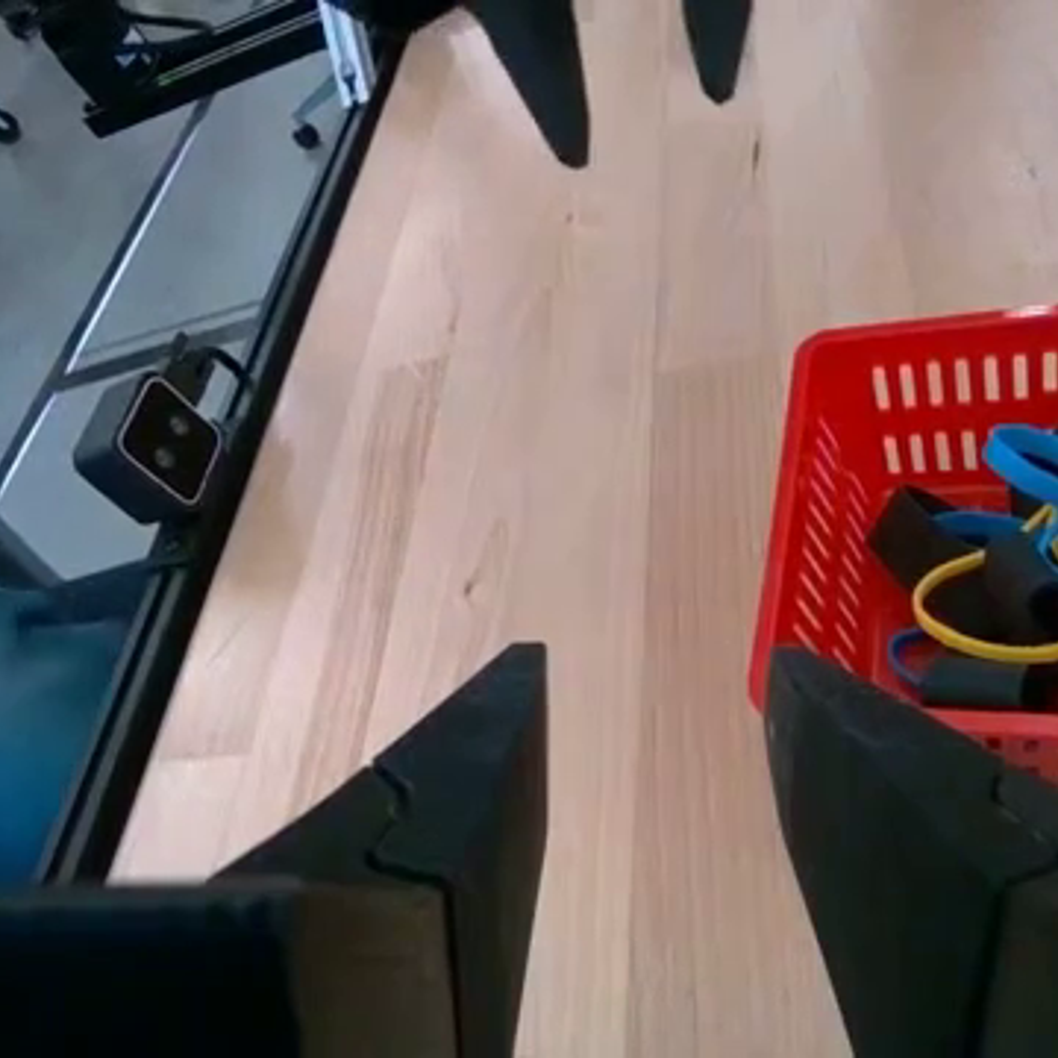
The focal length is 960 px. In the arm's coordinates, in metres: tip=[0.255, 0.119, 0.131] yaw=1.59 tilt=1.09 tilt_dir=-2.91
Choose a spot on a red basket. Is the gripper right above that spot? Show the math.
Red basket: pixel (906, 386)
Spot straight below the gripper: (878, 992)
Offset right in the image: about 0.042 m
Offset up in the image: about 0.139 m
Image right, in the arm's axes = (cos(yaw), sin(yaw)) = (cos(1.59), sin(1.59)) = (-0.019, 1.000)
Image up, in the arm's axes = (-sin(yaw), cos(yaw)) = (-1.000, -0.019)
Move = offset right * image right + offset up * image up = 0.042 * (-0.019, 1.000) + 0.139 * (-1.000, -0.019) = (-0.140, 0.039) m
Goal = tip + move = (0.255, 0.119) + (-0.140, 0.039) = (0.115, 0.158) m
Distance to move = sqrt((-0.140)^2 + 0.039^2) = 0.145 m
Lined up (within 0.02 m)? 0.145 >= 0.02, so no
